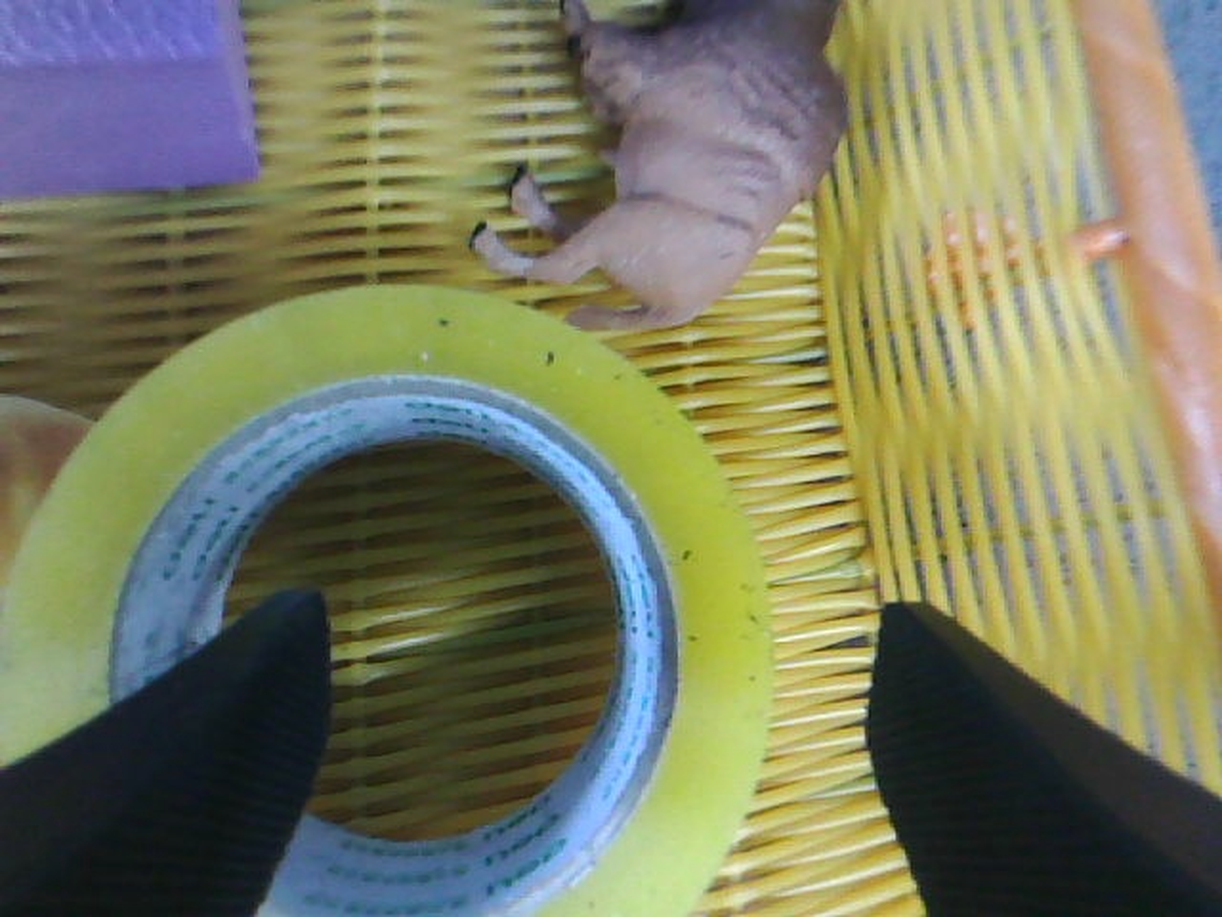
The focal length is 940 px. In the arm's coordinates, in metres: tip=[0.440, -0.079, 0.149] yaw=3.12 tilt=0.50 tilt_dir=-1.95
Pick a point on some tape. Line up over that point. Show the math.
Tape: at (392, 602)
Going straight down, the gripper lands at: (555, 636)
Error right in the image: about -0.033 m
Error up in the image: about 0.008 m
Image right, in the arm's axes = (cos(yaw), sin(yaw)) = (cos(3.12), sin(3.12)) = (-1.000, 0.022)
Image up, in the arm's axes = (-sin(yaw), cos(yaw)) = (-0.022, -1.000)
Move = error right * image right + error up * image up = -0.033 * (-1.000, 0.022) + 0.008 * (-0.022, -1.000) = (0.033, -0.009) m
New position = tip + move = (0.440, -0.079) + (0.033, -0.009) = (0.473, -0.088) m
Distance to move = sqrt(0.033^2 + (-0.009)^2) = 0.034 m
Lined up already (within 0.02 m)? 0.034 >= 0.02, so no
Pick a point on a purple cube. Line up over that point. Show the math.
Purple cube: at (121, 86)
Going straight down, the gripper lands at: (555, 636)
Error right in the image: about -0.071 m
Error up in the image: about 0.090 m
Image right, in the arm's axes = (cos(yaw), sin(yaw)) = (cos(3.12), sin(3.12)) = (-1.000, 0.022)
Image up, in the arm's axes = (-sin(yaw), cos(yaw)) = (-0.022, -1.000)
Move = error right * image right + error up * image up = -0.071 * (-1.000, 0.022) + 0.090 * (-0.022, -1.000) = (0.069, -0.092) m
New position = tip + move = (0.440, -0.079) + (0.069, -0.092) = (0.509, -0.171) m
Distance to move = sqrt(0.069^2 + (-0.092)^2) = 0.115 m
Lined up already (within 0.02 m)? 0.115 >= 0.02, so no
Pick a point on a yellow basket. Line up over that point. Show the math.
Yellow basket: at (955, 402)
Going straight down, the gripper lands at: (555, 636)
Error right in the image: about 0.078 m
Error up in the image: about 0.046 m
Image right, in the arm's axes = (cos(yaw), sin(yaw)) = (cos(3.12), sin(3.12)) = (-1.000, 0.022)
Image up, in the arm's axes = (-sin(yaw), cos(yaw)) = (-0.022, -1.000)
Move = error right * image right + error up * image up = 0.078 * (-1.000, 0.022) + 0.046 * (-0.022, -1.000) = (-0.079, -0.044) m
New position = tip + move = (0.440, -0.079) + (-0.079, -0.044) = (0.361, -0.123) m
Distance to move = sqrt((-0.079)^2 + (-0.044)^2) = 0.090 m
Lined up already (within 0.02 m)? 0.090 >= 0.02, so no
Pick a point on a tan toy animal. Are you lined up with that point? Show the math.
Tan toy animal: at (697, 144)
Going straight down, the gripper lands at: (555, 636)
Error right in the image: about 0.026 m
Error up in the image: about 0.096 m
Image right, in the arm's axes = (cos(yaw), sin(yaw)) = (cos(3.12), sin(3.12)) = (-1.000, 0.022)
Image up, in the arm's axes = (-sin(yaw), cos(yaw)) = (-0.022, -1.000)
Move = error right * image right + error up * image up = 0.026 * (-1.000, 0.022) + 0.096 * (-0.022, -1.000) = (-0.028, -0.095) m
New position = tip + move = (0.440, -0.079) + (-0.028, -0.095) = (0.412, -0.174) m
Distance to move = sqrt((-0.028)^2 + (-0.095)^2) = 0.099 m
Lined up (within 0.02 m)? 0.099 >= 0.02, so no
